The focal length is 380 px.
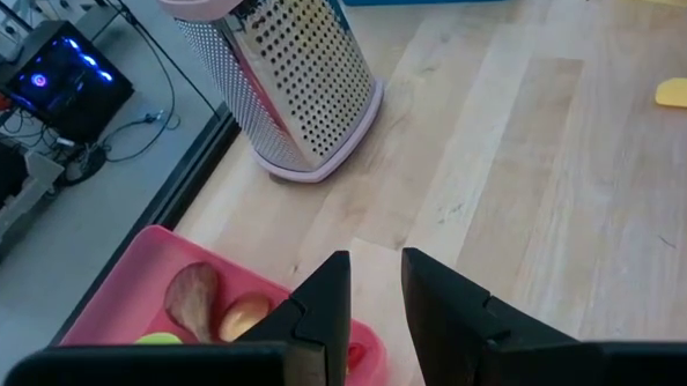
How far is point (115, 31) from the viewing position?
296.0cm

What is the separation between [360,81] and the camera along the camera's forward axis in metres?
0.382

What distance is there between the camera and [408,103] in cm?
42.2

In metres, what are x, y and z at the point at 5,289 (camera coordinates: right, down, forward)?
(-1.716, 0.490, 1.843)

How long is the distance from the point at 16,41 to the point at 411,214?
2.850m

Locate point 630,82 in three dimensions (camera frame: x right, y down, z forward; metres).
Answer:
(0.268, -0.103, 0.351)

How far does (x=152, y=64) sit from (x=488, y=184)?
2.745 m

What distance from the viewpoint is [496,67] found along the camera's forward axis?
41.0 cm

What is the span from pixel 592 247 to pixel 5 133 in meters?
2.915

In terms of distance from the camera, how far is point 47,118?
2086mm

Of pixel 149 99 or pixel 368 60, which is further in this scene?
pixel 149 99

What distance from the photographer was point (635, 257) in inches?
10.94

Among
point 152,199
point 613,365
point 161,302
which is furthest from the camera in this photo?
point 152,199

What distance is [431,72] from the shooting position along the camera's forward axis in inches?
17.15

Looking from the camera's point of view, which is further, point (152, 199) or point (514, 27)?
point (152, 199)

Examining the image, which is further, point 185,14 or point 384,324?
point 384,324

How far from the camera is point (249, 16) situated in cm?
26.1

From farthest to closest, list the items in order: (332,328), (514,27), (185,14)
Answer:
1. (514,27)
2. (185,14)
3. (332,328)

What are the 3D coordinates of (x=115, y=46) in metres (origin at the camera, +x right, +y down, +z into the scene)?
(-1.753, -1.121, 2.823)

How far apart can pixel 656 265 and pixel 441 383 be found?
284mm

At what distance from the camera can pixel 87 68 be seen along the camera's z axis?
219.8 cm

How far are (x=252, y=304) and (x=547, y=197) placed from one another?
27.6 cm

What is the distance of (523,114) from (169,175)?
1.864 m
